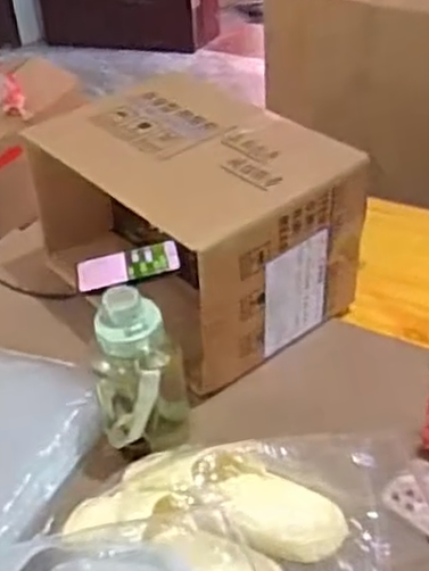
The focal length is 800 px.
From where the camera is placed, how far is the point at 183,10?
111.20 inches

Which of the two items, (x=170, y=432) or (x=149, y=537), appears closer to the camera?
(x=149, y=537)

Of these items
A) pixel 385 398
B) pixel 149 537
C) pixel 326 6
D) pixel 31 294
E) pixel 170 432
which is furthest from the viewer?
pixel 326 6

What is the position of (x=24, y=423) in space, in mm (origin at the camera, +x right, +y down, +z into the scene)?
(-254, 184, 1048)

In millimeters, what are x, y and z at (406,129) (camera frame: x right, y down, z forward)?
(475, -390, 2012)

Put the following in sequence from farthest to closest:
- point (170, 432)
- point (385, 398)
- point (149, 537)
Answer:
1. point (385, 398)
2. point (170, 432)
3. point (149, 537)

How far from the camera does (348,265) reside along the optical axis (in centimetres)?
104.5

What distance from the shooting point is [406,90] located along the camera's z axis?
193.7 cm

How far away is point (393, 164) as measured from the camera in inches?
82.49

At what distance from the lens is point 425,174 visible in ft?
6.80

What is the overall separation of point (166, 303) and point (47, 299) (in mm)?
176

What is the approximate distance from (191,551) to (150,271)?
0.53 metres

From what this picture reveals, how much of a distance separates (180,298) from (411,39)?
40.85 inches

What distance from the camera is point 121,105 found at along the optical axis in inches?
43.20

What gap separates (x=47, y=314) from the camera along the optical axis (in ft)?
3.68

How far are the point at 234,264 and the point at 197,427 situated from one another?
0.27 meters

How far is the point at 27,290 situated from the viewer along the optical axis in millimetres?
1156

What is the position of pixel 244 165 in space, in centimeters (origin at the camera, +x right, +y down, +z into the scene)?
(3.5, -14.6, 96.9)

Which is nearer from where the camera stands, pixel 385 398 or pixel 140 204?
pixel 140 204

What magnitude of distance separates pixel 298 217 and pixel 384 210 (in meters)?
0.40

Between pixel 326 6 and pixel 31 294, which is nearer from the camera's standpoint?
pixel 31 294

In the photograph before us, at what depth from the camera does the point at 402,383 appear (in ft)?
3.41

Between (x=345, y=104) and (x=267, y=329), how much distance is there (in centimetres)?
117.6
